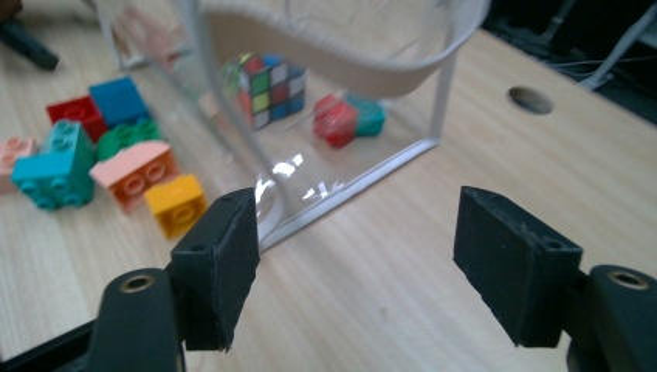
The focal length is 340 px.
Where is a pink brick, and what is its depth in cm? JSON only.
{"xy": [135, 171], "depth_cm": 22.2}
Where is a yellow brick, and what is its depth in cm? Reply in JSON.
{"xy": [177, 203], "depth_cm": 20.4}
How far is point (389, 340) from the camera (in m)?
0.200
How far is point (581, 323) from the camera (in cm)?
6.3
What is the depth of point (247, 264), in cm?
8.7
